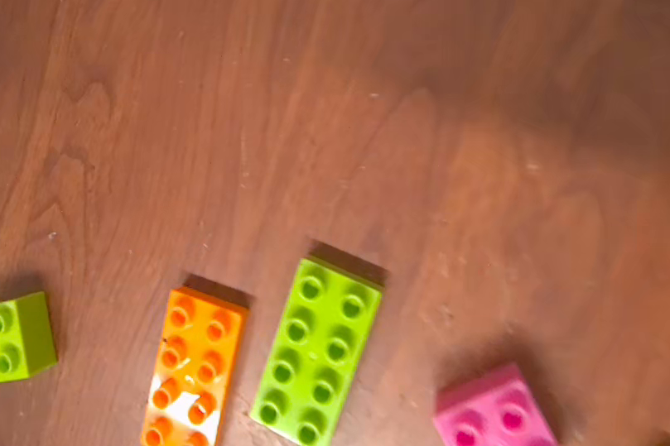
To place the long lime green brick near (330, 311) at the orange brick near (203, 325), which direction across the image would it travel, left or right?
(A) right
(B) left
B
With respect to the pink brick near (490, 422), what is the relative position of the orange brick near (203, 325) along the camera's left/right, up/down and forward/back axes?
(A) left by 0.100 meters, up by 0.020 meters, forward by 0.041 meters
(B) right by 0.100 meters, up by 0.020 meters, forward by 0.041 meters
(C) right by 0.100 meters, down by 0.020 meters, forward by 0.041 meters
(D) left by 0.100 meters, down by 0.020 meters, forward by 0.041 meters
A
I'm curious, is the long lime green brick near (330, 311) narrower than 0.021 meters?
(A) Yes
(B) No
B
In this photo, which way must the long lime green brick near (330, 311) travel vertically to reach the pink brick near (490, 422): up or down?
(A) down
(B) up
A
